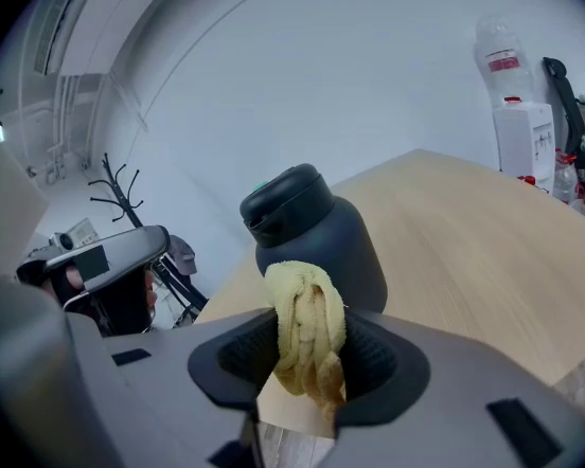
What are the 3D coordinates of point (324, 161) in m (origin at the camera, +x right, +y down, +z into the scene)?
(0.188, -0.432, 0.891)

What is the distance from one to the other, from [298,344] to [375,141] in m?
0.988

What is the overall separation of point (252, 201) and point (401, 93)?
40.67 inches

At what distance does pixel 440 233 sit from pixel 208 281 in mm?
2286

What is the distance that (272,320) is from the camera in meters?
0.099

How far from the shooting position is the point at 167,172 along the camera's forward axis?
1285mm

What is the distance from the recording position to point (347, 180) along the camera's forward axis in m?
0.870

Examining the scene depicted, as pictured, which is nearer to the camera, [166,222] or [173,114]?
[173,114]

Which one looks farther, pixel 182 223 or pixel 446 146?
pixel 182 223

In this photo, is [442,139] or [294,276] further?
[442,139]

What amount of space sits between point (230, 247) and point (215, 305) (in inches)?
41.04

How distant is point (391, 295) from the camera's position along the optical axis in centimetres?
20.5

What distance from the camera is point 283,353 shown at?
0.329ft

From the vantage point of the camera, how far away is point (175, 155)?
1168 mm

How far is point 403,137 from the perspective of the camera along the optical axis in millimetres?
685

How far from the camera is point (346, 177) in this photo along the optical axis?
89.9 centimetres

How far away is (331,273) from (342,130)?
914 millimetres

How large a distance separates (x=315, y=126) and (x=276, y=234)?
3.002 feet

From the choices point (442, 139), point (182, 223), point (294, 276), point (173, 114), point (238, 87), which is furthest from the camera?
point (182, 223)

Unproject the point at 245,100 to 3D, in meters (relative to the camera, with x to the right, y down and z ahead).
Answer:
(-0.312, -0.835, 0.819)

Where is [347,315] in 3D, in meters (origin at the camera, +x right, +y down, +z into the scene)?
(0.034, 0.052, 0.094)

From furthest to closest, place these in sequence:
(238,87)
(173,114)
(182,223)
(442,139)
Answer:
(182,223) > (173,114) > (238,87) > (442,139)

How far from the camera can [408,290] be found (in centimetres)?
19.4
